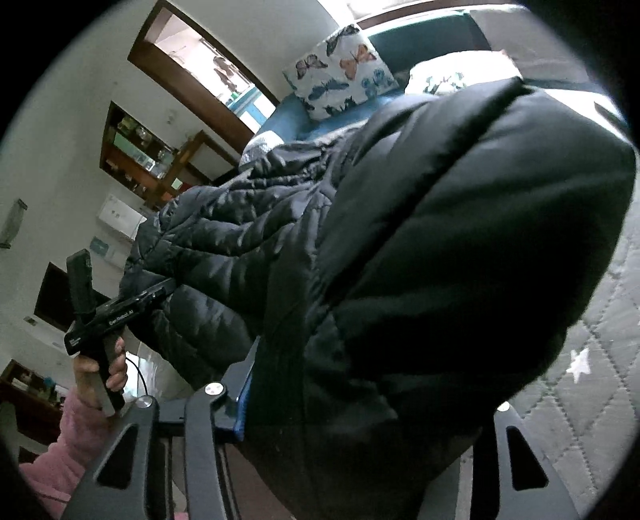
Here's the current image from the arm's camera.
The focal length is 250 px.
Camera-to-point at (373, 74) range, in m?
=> 1.14
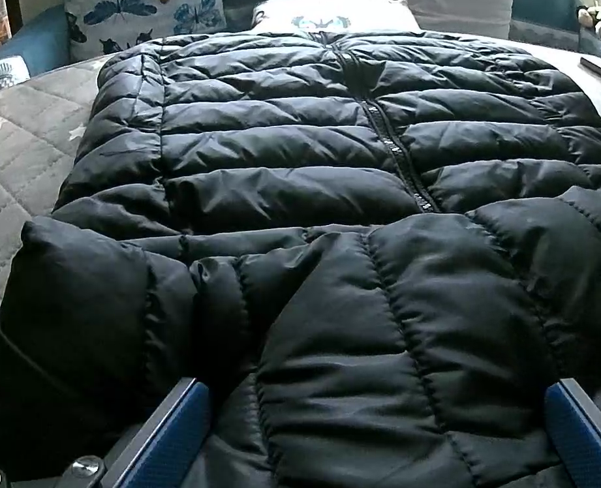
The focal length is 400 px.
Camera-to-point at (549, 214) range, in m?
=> 0.15
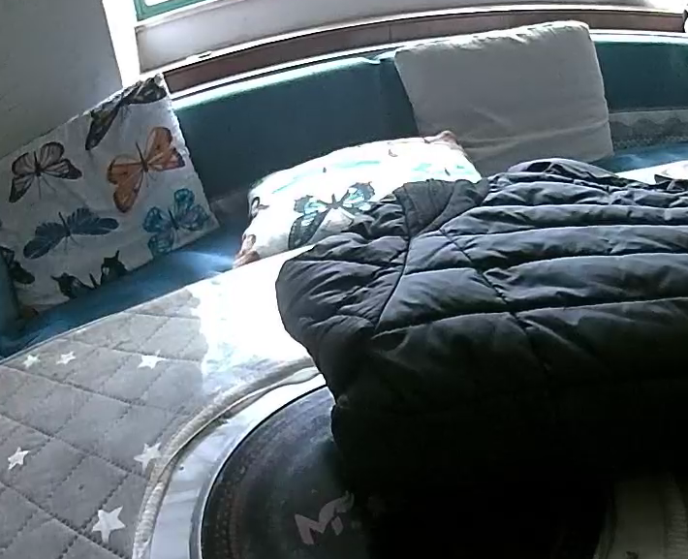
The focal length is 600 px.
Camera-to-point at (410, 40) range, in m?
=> 2.16
